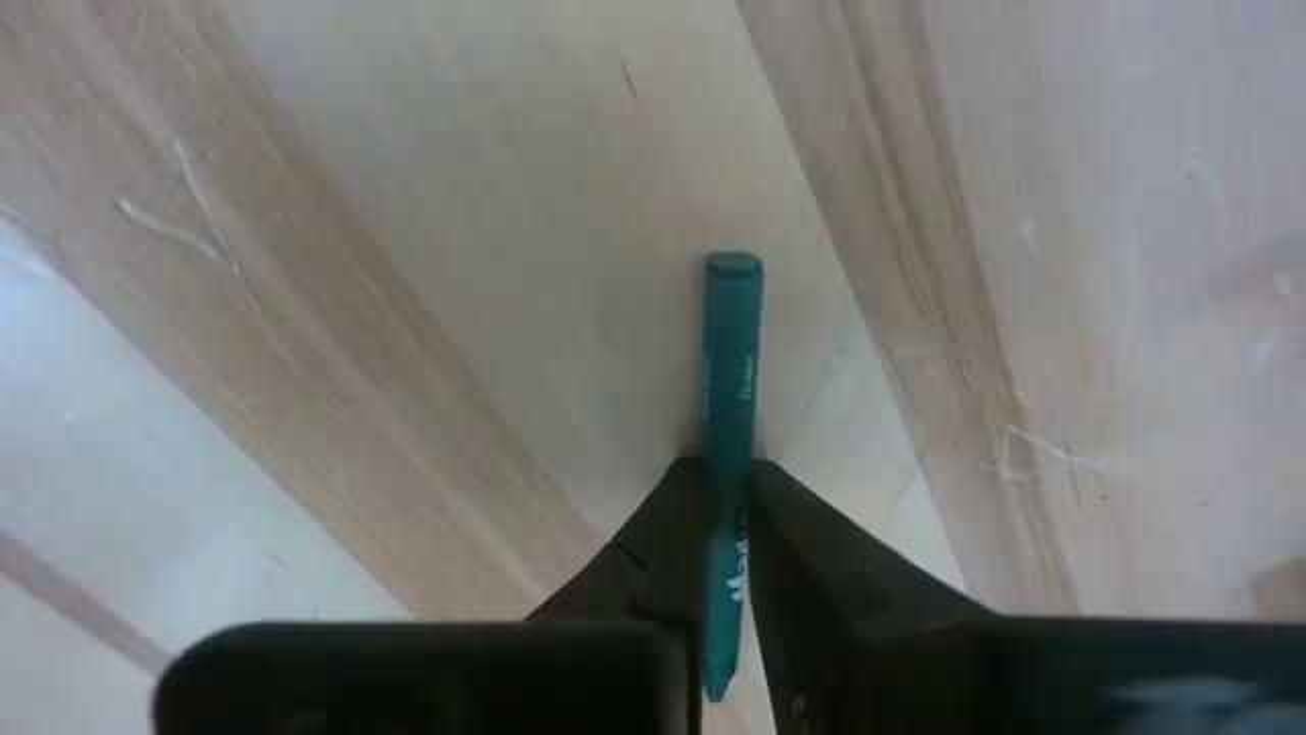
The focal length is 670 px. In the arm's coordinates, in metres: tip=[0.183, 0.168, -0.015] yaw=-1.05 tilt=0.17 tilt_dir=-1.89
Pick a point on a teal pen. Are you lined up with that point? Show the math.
Teal pen: pixel (733, 368)
Spot straight below the gripper: (718, 484)
Gap right in the image ≈ 0.000 m
Gap up in the image ≈ 0.024 m
Image right, in the arm's axes = (cos(yaw), sin(yaw)) = (cos(-1.05), sin(-1.05)) = (0.498, -0.867)
Image up, in the arm's axes = (-sin(yaw), cos(yaw)) = (0.867, 0.498)
Move = gap right · image right + gap up · image up = 0.000 · (0.498, -0.867) + 0.024 · (0.867, 0.498) = (0.021, 0.012) m
New position = tip + move = (0.183, 0.168) + (0.021, 0.012) = (0.204, 0.180) m
Distance to move = √(0.021² + 0.012²) = 0.024 m
Lined up (within 0.02 m)? 0.024 ≥ 0.02, so no
